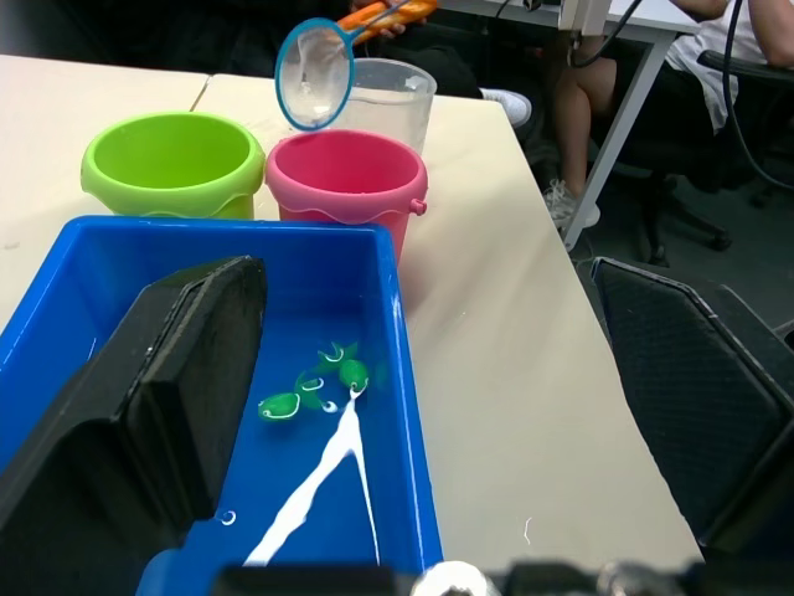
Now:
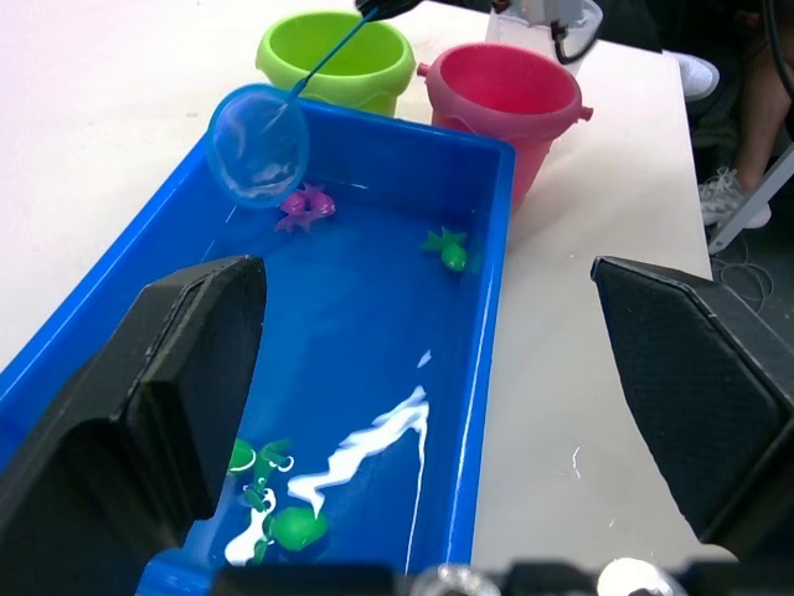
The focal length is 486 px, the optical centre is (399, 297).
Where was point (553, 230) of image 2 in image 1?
[441, 278]
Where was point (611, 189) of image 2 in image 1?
[479, 226]
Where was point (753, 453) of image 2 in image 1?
on the gripper
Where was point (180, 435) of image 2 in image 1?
on the gripper
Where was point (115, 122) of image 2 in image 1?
out of view
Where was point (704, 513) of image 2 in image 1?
on the gripper
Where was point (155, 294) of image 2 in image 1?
on the gripper
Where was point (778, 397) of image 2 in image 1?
on the gripper
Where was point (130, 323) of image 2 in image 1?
on the gripper
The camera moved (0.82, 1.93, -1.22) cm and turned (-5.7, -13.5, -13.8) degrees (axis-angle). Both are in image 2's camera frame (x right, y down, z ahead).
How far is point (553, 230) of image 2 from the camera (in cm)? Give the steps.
Match in image 1: (441, 278)
Lens distortion: small
With the camera's turn undone = (441, 278) rotated by (5.7, 13.5, 13.8) degrees = (570, 253)
Shift in y = 253 - 230 = 23 px
Pixels from centre = 253 - 297 = -44 px
Depth = (focal length · move down - pixels from centre · move ahead) / shift = (486 · 1.93 - (-44) · (-1.22)) / 23 = (937.98 - 53.68) / 23 = 884.3 / 23 = 38.4 cm
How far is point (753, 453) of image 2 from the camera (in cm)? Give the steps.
Match in image 1: it moves with the camera, so can't triangulate
Depth ≈ 5.9 cm
